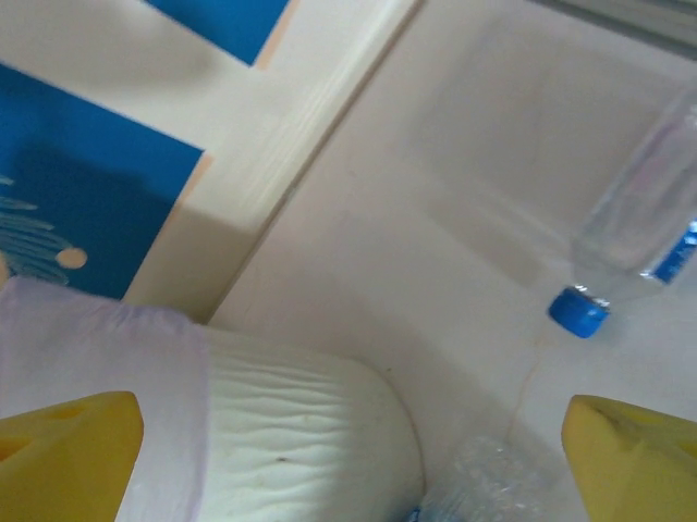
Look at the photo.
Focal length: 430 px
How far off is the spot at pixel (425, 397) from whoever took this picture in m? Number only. 0.373
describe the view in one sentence Between two yellow gripper fingers, a wrist camera sees a clear plastic bottle on a pale surface, a white ridged rounded object, some crinkled clear plastic and blue printed panels.
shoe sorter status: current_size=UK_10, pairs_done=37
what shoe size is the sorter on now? The sorter is on size UK_10.
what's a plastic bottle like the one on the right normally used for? It's normally used to hold water or another drink.
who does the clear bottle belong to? The photo doesn't show who owns the bottle, so I can't tell.
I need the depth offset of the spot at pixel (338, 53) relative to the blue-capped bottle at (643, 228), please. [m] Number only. 0.261
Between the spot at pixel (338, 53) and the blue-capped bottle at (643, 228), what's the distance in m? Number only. 0.412
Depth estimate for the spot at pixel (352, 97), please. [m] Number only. 0.586
